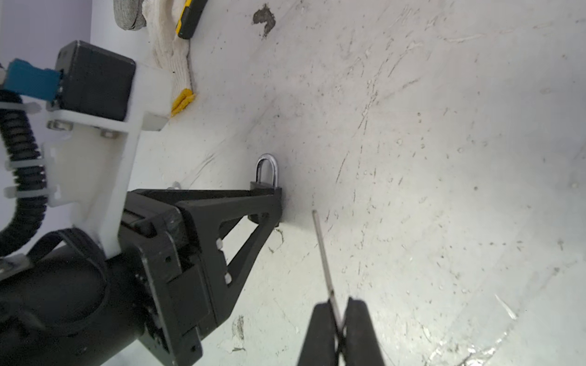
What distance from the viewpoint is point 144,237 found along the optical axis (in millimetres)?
163

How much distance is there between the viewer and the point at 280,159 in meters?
0.249

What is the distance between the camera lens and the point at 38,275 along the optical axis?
0.533 ft

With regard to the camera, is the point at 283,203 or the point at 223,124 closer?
the point at 283,203

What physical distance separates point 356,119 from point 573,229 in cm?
12.2

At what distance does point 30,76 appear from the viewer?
147mm

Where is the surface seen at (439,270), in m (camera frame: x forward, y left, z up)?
(0.162, -0.077, -0.043)

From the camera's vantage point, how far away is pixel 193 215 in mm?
175

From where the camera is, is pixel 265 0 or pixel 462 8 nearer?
pixel 462 8

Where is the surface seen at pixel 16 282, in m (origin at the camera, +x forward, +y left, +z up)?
(0.161, 0.117, -0.038)

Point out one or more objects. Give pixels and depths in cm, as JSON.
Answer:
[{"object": "key", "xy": [323, 255], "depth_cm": 22.1}]

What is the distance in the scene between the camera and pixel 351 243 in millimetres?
203

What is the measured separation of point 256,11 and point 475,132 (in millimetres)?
207

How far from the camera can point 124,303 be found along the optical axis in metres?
0.168

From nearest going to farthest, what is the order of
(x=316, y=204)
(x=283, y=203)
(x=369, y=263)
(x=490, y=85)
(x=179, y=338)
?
(x=490, y=85), (x=179, y=338), (x=369, y=263), (x=316, y=204), (x=283, y=203)

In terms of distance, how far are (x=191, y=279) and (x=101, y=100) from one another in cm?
9.0

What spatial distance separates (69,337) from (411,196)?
0.167 metres

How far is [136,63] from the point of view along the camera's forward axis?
16.0 centimetres
